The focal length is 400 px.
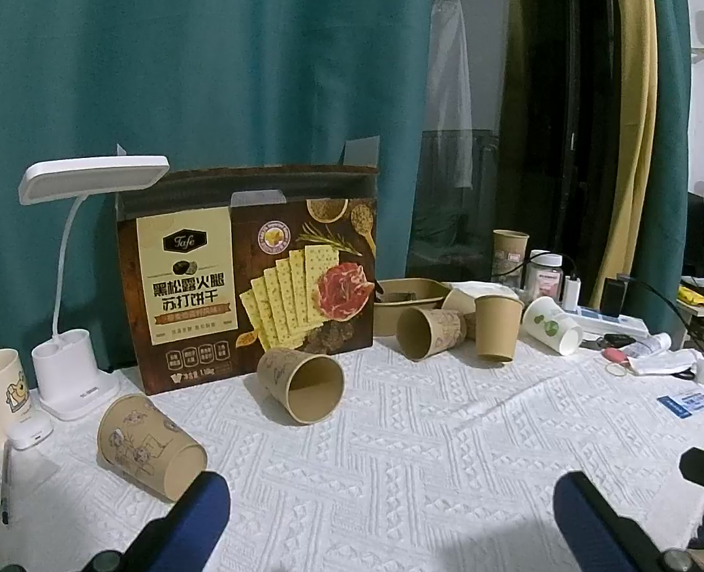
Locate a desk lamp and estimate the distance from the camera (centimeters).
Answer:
(68, 364), 40.8 centimeters

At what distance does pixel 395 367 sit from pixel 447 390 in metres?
0.084

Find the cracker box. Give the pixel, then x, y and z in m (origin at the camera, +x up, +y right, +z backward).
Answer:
(248, 294), at (-0.008, -0.127, -0.484)

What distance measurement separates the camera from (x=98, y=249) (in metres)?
0.490

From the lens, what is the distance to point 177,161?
50.3 cm

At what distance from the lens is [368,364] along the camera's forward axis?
0.536 metres

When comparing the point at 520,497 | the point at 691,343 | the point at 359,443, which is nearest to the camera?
the point at 520,497

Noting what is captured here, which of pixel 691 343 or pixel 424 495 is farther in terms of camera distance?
pixel 691 343

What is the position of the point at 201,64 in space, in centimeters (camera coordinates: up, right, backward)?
(31.8, -21.3, -47.4)

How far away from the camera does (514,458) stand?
34.0 cm

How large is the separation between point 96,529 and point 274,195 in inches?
15.58

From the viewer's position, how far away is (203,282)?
45.3cm

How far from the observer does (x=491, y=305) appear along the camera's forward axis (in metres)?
0.521

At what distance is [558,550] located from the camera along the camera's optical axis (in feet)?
0.742

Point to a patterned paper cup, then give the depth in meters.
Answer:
(150, 446), 0.275 meters

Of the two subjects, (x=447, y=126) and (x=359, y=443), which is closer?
(x=359, y=443)

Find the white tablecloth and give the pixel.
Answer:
[395,503]

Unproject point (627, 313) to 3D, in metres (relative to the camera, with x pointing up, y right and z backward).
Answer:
(-0.052, 0.862, -1.052)

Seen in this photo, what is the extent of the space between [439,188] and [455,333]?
109.3cm

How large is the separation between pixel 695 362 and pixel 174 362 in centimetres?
79.3

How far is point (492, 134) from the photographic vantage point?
53.69 inches

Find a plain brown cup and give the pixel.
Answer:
[302, 384]
